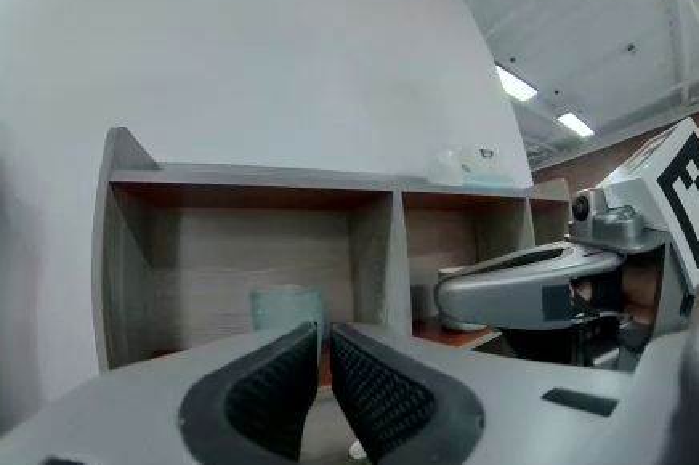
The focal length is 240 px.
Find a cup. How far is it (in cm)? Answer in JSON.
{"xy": [287, 310], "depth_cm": 20.7}
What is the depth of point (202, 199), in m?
0.276
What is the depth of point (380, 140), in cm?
45.3
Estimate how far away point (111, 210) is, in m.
0.186
